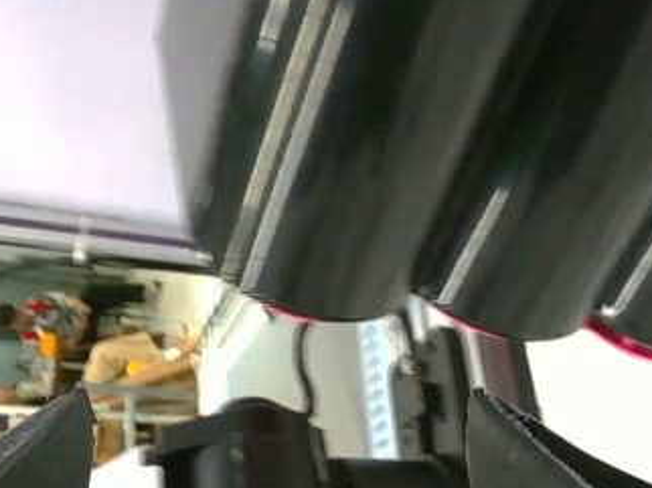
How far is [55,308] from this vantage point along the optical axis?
5179mm

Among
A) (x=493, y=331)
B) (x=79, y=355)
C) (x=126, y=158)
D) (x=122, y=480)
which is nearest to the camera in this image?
(x=493, y=331)

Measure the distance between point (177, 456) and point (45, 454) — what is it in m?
0.244

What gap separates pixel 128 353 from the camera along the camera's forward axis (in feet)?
14.050

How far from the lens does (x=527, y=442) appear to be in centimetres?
11.3

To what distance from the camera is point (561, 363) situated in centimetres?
34.8

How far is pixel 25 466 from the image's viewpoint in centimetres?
10.6

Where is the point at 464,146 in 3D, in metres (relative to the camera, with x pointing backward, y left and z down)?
(-0.185, -0.032, -0.022)

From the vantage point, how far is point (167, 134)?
23.93 inches

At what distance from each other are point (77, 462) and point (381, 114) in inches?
3.69

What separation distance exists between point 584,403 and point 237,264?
7.73 inches

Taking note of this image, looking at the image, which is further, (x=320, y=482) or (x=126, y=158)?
(x=126, y=158)

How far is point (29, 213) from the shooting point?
0.671 metres

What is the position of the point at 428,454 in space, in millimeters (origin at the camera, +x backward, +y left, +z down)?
(-411, -53, 110)

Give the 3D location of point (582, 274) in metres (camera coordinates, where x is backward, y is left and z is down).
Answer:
(-0.210, -0.067, 0.008)

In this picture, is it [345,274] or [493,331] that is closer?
[345,274]

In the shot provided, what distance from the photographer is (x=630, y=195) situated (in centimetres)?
19.8

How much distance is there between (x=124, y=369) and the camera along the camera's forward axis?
4.214m

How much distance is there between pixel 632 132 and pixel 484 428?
90mm

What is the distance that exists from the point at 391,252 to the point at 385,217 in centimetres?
1.1

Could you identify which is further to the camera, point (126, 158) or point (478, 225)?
point (126, 158)

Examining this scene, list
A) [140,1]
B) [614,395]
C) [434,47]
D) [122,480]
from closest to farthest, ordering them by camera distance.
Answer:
[434,47] < [614,395] < [122,480] < [140,1]

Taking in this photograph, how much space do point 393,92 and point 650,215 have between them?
9.2 cm
